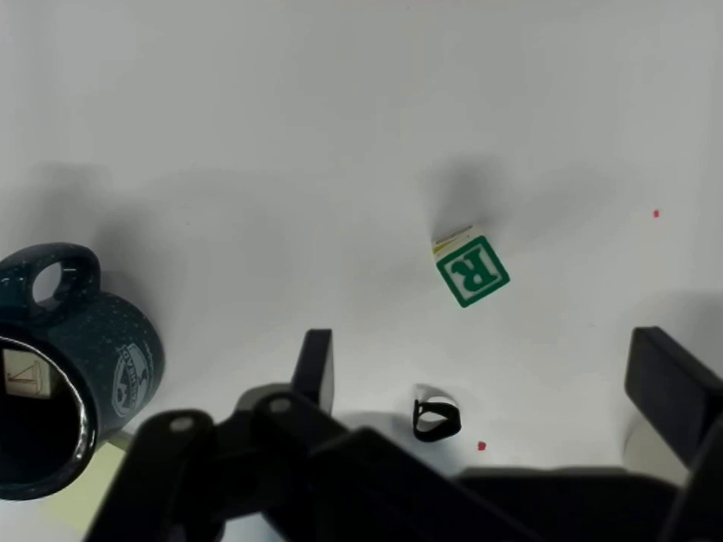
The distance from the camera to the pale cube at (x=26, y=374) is 35.3 centimetres.
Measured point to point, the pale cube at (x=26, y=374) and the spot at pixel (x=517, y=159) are 33.2 centimetres apart.
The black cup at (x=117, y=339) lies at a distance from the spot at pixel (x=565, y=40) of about 31.9 centimetres.
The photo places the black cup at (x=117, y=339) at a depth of 34.3 centimetres.
